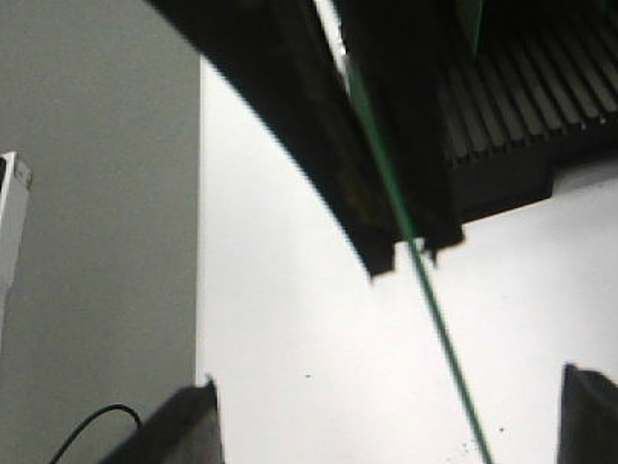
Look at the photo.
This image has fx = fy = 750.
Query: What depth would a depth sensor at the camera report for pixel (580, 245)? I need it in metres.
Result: 0.347 m
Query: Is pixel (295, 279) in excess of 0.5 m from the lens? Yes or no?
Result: No
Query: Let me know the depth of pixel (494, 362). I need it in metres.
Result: 0.326 m
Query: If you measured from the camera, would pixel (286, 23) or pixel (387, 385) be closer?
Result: Pixel (286, 23)
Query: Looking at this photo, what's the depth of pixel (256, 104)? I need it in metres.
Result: 0.108 m
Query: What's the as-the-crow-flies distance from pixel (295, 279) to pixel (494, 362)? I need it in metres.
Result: 0.116 m
